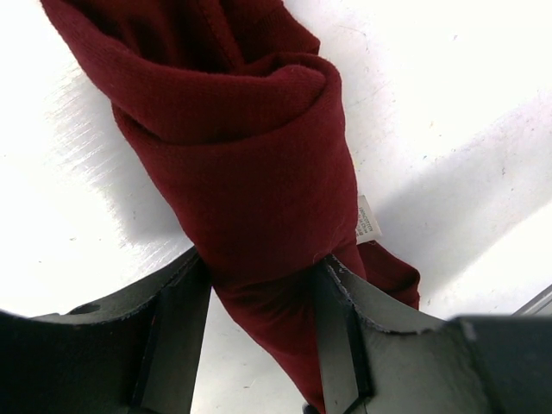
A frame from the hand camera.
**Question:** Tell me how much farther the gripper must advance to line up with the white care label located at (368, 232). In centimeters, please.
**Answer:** 2.4

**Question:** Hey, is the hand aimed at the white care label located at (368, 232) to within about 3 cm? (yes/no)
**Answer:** No

